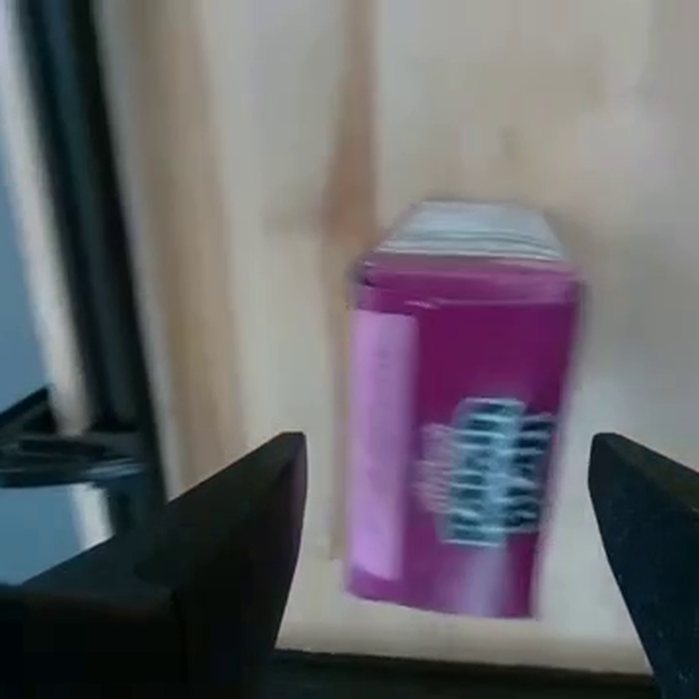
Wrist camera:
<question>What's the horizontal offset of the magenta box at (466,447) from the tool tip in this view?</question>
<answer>Looks like 0.2 cm right.</answer>
